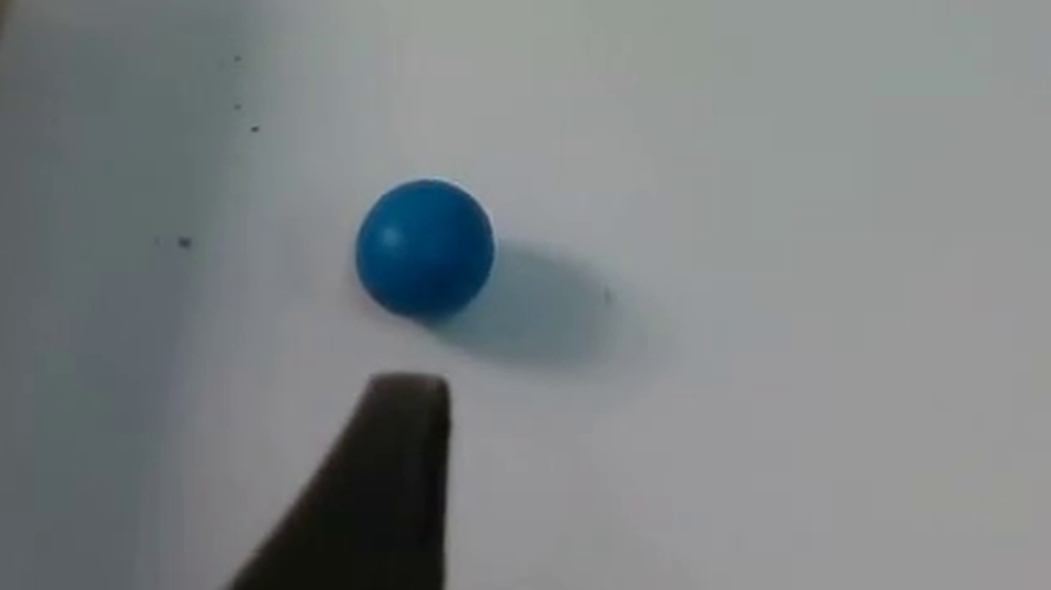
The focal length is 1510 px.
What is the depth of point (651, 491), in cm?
45.9
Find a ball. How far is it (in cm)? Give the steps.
Position in the image: (427, 252)
Endpoints: (394, 312), (457, 187)
Apparent span = √((457 - 394)² + (312 - 187)²) = 140 px
Real span ≈ 4.4 cm
Depth = focal length × real span / apparent span = 1510 × 4.4 / 140 = 47.5 cm
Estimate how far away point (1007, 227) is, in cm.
53.3
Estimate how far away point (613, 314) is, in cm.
49.3
